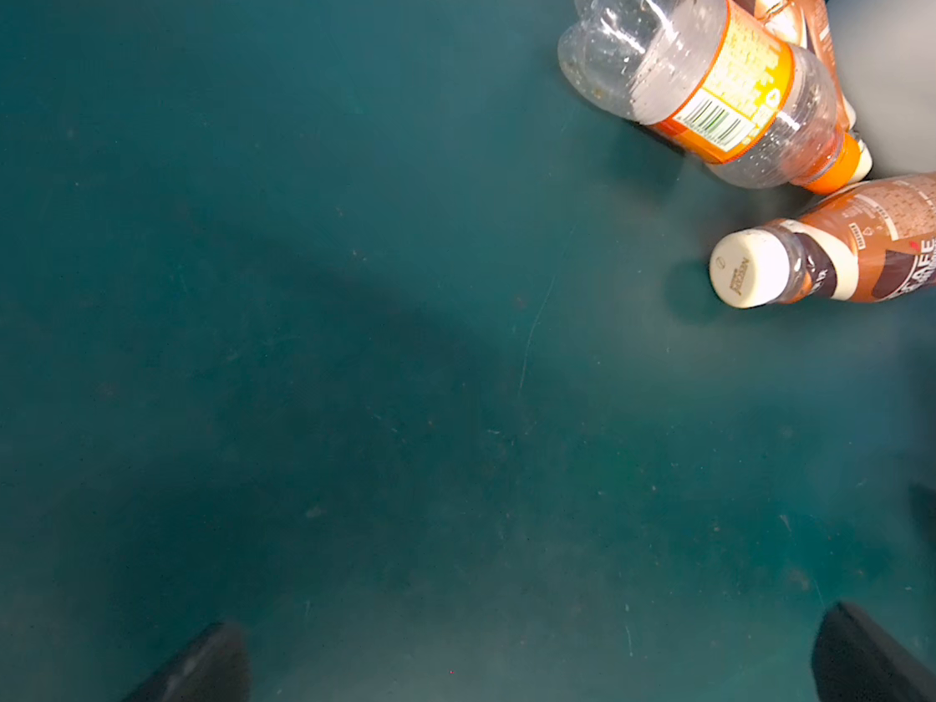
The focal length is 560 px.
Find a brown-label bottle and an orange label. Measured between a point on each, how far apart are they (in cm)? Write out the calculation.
Brown-label bottle: pixel (898, 234), depth ≈ 26.0 cm
Orange label: pixel (720, 123), depth ≈ 23.4 cm
Difference across the image ≈ 10.0 cm
Depth difference = 26.0 - 23.4 = 2.6 cm
Total distance = √(difference across the image² + depth difference²) = √(10.0² + 2.6²) = 10.3 cm
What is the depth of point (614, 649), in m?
0.19
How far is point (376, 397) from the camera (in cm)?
17.2
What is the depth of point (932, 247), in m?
0.27
